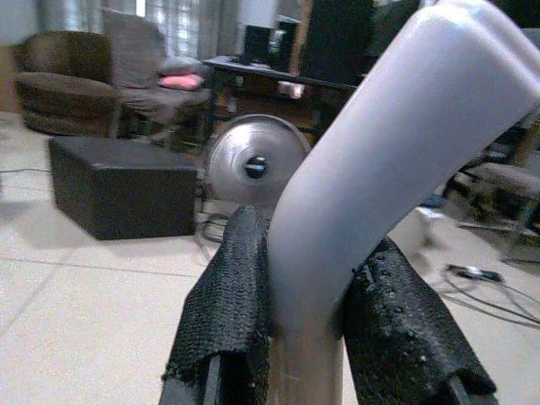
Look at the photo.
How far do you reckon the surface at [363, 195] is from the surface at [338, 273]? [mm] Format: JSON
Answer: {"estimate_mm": 17}
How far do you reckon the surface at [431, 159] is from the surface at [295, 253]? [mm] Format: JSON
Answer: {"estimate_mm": 31}
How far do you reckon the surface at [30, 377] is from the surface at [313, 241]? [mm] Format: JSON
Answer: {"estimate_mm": 940}
